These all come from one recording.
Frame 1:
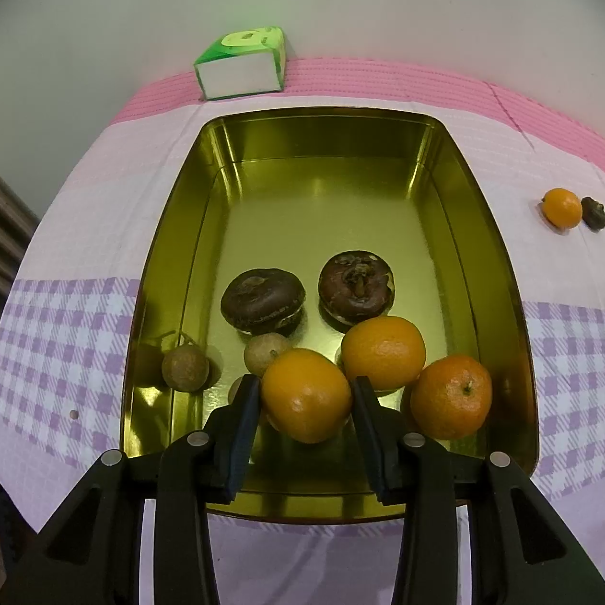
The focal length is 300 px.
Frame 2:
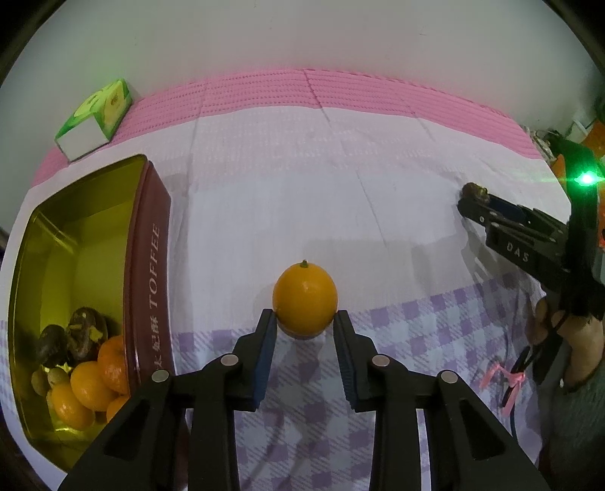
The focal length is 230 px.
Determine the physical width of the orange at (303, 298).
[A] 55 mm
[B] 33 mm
B
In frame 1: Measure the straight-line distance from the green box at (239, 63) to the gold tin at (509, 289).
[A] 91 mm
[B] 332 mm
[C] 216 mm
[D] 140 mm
B
